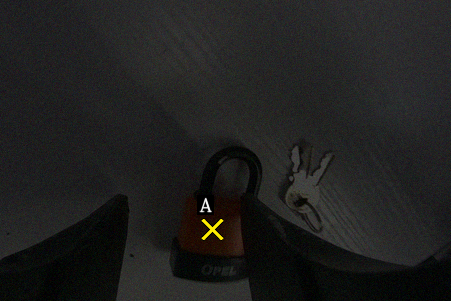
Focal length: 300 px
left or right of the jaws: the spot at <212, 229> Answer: right
